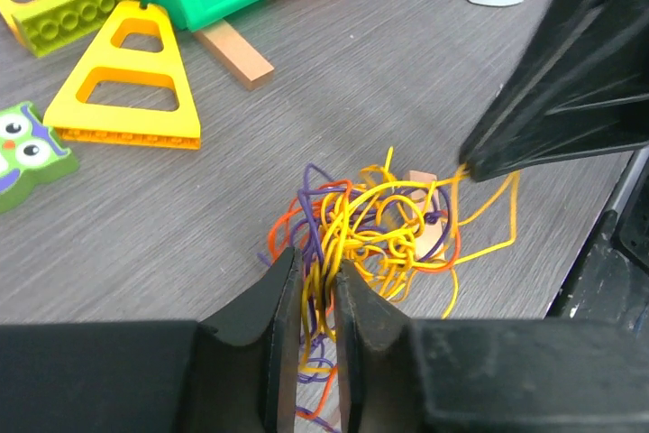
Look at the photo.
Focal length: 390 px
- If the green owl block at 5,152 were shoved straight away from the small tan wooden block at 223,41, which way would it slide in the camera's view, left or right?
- Left
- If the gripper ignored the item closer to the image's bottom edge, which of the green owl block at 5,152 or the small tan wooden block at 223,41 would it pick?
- The small tan wooden block
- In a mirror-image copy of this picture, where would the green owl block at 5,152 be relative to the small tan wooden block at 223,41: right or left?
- Right
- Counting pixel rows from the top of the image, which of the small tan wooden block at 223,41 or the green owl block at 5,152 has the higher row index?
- The green owl block
